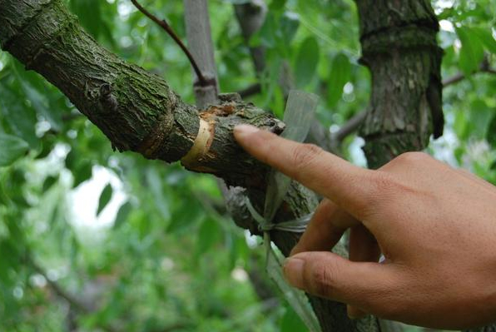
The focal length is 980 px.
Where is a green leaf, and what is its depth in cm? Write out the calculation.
Position in the image: (338, 77)
Opposite edges: (331, 106), (344, 54)
Span in the image = √((344 - 331)² + (106 - 54)²) = 54 px
True span ≈ 5.5 cm
Distance = focal length × true span / span in the image = 980 × 5.5 / 54 = 99.8 cm
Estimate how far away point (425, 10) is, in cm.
82.7
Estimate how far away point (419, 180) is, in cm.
60.5
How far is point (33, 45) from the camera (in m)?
0.599
